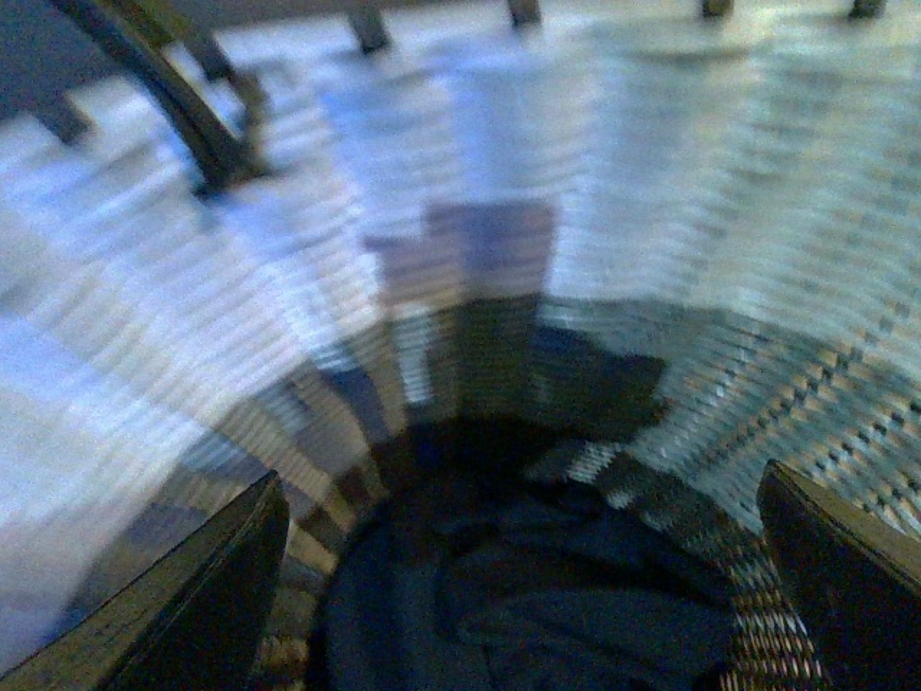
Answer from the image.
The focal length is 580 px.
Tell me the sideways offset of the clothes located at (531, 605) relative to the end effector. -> Right 3.3 cm
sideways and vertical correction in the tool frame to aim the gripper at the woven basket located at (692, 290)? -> Right 9.5 cm / down 3.5 cm
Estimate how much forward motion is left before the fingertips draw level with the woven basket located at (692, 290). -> Roughly 16.1 cm
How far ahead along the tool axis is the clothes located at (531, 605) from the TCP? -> Roughly 14.0 cm
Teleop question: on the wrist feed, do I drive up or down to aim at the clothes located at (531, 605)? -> Down
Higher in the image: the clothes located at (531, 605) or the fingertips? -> The fingertips
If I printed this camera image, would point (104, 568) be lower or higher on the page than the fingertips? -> Lower
